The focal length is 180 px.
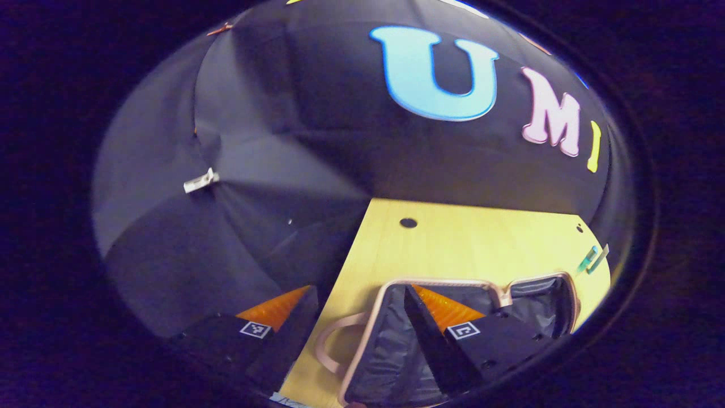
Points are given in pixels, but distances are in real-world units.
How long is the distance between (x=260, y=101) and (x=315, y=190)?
13.62 inches

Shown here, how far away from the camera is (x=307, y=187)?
20.58 inches

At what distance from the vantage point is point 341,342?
0.210 meters

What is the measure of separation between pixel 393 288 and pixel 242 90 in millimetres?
610

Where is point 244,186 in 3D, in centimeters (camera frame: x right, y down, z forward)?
(-31.1, -6.3, 40.5)

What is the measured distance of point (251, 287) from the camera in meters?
0.365

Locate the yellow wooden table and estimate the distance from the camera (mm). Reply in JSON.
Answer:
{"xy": [453, 250], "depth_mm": 409}

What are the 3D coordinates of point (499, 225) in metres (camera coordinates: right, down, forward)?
(0.458, 0.066, 0.472)

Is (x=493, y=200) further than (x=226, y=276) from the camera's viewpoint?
Yes

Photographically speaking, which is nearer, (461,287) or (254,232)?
(461,287)

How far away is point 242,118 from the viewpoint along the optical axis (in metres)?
0.337

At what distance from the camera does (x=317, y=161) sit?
50.2cm

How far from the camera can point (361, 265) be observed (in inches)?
15.00

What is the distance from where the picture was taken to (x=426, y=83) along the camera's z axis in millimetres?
286

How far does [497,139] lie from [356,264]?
0.517m

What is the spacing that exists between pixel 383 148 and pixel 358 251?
310mm

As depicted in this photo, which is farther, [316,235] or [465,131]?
[316,235]

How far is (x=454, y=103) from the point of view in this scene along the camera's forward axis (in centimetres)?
30.8
